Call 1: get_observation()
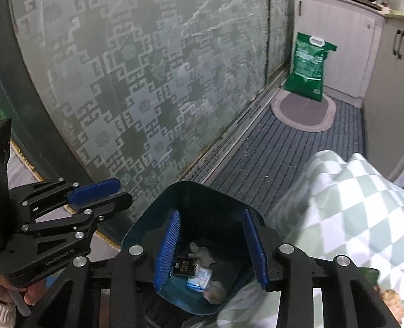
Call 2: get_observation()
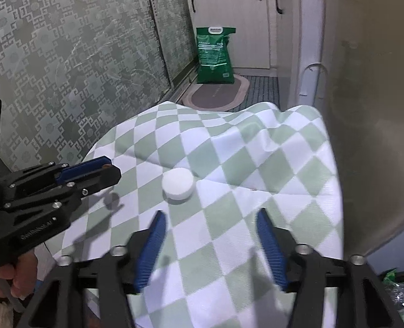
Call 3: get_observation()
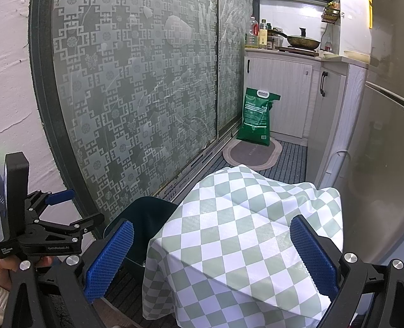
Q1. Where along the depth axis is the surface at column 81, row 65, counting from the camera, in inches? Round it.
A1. 15

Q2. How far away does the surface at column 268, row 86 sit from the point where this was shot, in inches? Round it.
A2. 54

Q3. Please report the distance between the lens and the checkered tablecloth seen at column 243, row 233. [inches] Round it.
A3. 11

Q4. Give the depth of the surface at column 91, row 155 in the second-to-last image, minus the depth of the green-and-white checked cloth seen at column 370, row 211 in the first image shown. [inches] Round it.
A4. 3

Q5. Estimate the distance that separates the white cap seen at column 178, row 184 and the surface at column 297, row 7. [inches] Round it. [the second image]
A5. 19

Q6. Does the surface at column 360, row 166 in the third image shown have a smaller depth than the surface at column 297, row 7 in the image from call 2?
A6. No

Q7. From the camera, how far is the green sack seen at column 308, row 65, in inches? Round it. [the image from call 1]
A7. 38

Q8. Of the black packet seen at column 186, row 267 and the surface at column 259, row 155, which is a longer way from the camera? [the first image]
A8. surface at column 259, row 155

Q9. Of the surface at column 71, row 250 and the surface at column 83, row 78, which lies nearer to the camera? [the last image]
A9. surface at column 71, row 250

